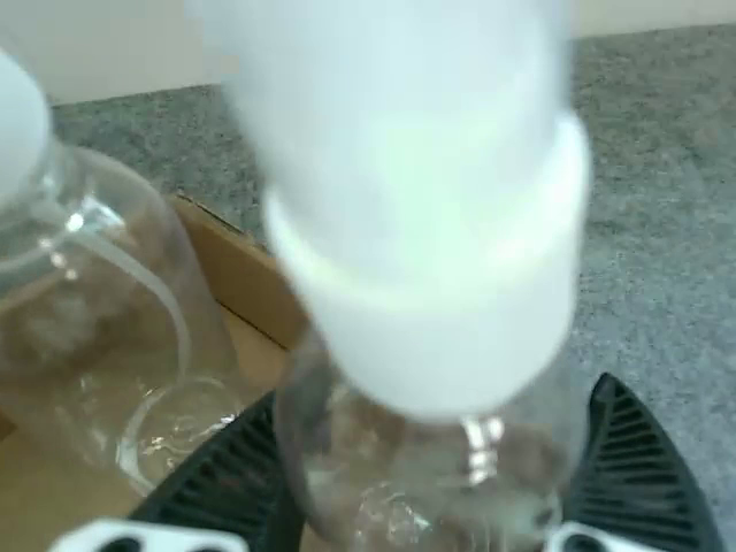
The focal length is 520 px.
Identify whichever of the cardboard box at pixel (x=247, y=283) and the bottle at pixel (x=391, y=483) lies farther from the camera. cardboard box
Which is at less depth: point (x=86, y=81) or point (x=568, y=55)? point (x=86, y=81)
Tell me which of point (x=641, y=505) and point (x=255, y=267) sits nearer to the lens. point (x=641, y=505)
At what distance from the camera does point (x=704, y=244) appear? Measure in cm. Just the number. 19.8
camera to point (x=248, y=234) distance pls
Measure in cm. Just the number. 19.8
How far off is point (x=209, y=155) from whoever took this picture? Measure in cm. Just the number. 22.6
